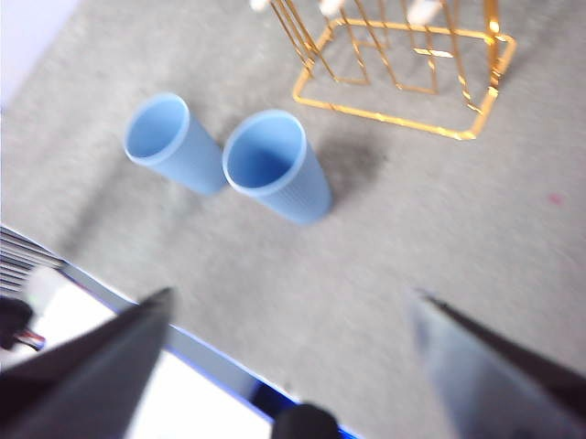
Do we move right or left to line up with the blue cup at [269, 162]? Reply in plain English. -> Aligning the TCP with the blue cup at [269, 162] requires a shift to the left.
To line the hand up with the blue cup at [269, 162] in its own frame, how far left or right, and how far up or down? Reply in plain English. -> The alignment correction needed for the blue cup at [269, 162] in the gripper frame is 1.2 inches left and 1.2 inches down.
